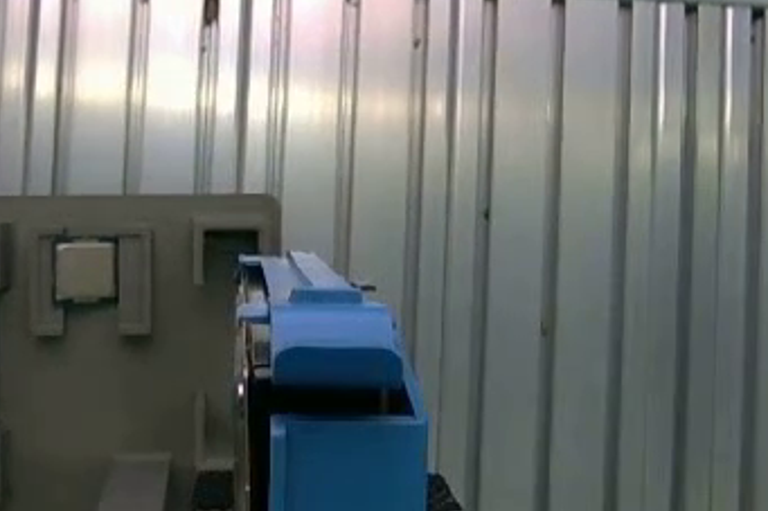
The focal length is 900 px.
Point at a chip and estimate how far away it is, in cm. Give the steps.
Pixel: (84, 271)
Edges: (84, 239), (84, 302)
Apparent size = 302 − 239 = 63 px
Actual size ≈ 3.4 cm
Distance from the camera = focal length × actual size ÷ apparent size = 900 × 3.4 ÷ 63 = 48.6 cm
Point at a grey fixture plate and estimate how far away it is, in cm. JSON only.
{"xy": [93, 386], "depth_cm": 48.9}
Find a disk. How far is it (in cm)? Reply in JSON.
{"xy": [332, 453], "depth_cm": 11.6}
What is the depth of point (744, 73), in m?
0.520
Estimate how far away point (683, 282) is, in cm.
51.6
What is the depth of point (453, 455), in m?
0.502
